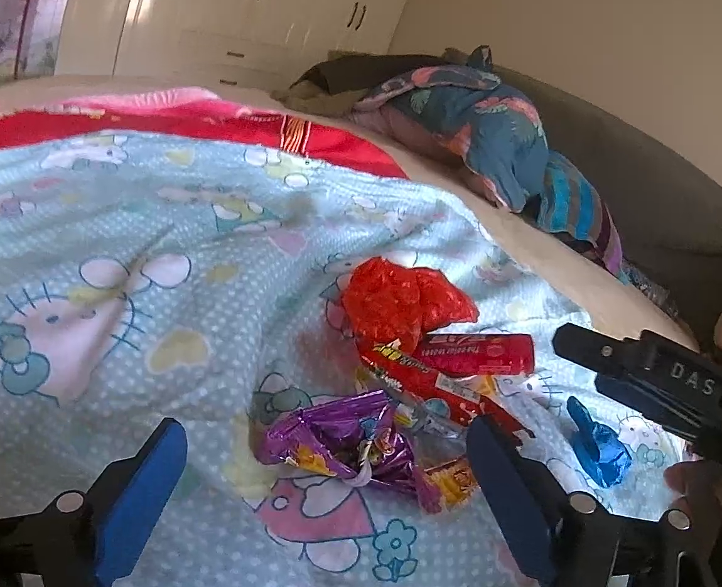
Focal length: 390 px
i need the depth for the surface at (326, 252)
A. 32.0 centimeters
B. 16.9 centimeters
A.
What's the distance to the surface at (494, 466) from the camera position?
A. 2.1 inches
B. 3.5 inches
B.
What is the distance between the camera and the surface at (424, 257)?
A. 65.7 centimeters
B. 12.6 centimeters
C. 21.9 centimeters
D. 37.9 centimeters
D.
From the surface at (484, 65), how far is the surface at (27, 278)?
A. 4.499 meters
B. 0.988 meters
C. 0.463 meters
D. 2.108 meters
D.
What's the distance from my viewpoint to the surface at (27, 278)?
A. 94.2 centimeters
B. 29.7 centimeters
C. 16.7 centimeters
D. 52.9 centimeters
C.
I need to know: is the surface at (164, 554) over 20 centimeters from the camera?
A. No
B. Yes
A.
